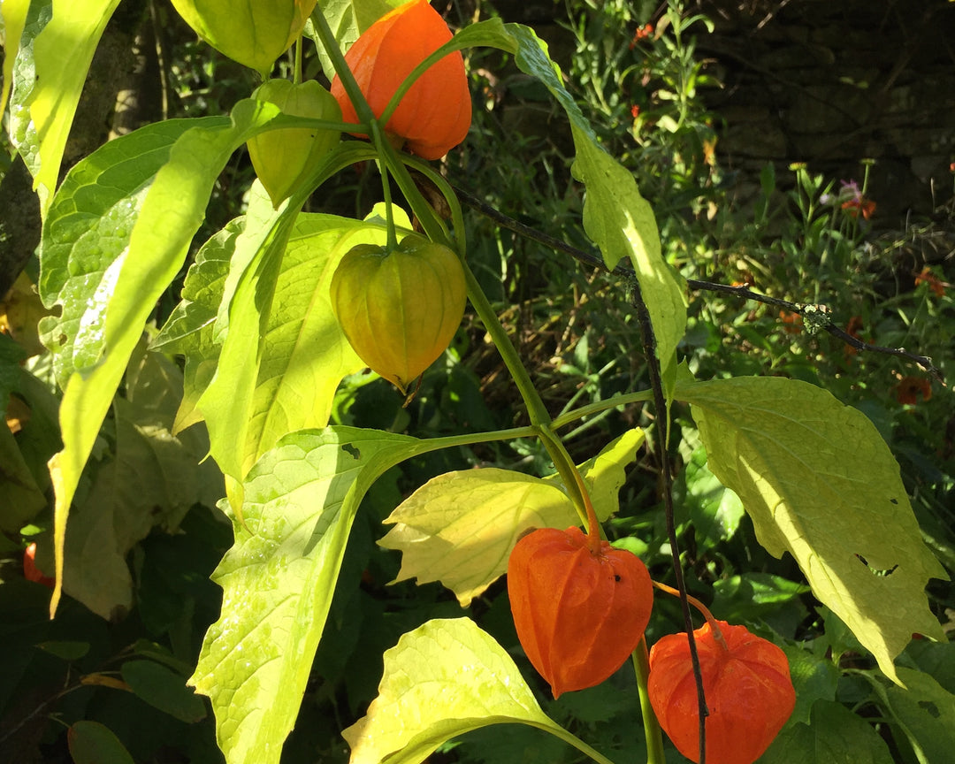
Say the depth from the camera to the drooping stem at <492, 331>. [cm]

45.6cm

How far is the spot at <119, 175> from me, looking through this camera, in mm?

386mm

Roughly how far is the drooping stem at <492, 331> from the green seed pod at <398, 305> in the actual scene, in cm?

4.9cm

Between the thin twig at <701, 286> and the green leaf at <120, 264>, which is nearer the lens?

The green leaf

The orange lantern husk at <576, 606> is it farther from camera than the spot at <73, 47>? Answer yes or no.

Yes

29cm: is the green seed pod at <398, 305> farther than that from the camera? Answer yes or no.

Yes

